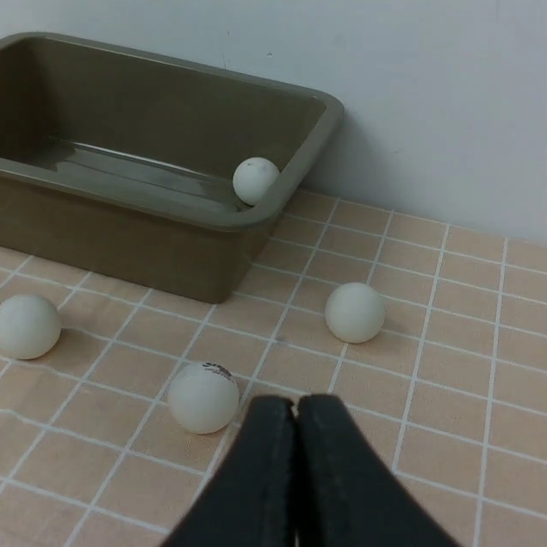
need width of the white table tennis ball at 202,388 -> 0.038 m
